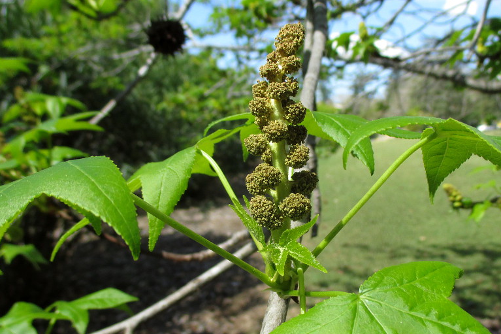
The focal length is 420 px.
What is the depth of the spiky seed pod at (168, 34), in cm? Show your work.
Edges: (147, 37), (186, 37)
Actual span ~ 3.5 cm
Apparent span = 186 - 147 = 39 px
Depth = focal length * actual span / apparent span = 420 * 3.5 / 39 = 37.7 cm
